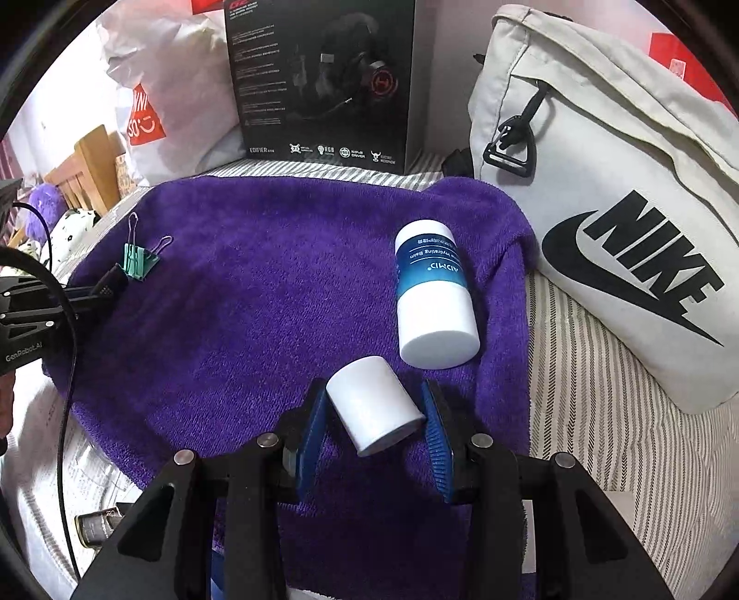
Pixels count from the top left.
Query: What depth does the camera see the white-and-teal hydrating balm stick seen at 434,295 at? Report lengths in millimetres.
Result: Approximately 118 mm.
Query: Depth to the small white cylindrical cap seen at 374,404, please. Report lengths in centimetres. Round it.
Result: Roughly 10 cm.
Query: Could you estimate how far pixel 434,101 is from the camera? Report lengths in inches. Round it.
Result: Around 10 in.
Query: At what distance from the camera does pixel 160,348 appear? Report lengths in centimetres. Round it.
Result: The camera is 14 cm from pixel 160,348.
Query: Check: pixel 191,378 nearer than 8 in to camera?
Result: Yes
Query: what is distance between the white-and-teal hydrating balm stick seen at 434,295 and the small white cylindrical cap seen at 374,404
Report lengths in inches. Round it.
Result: About 2 in apart.
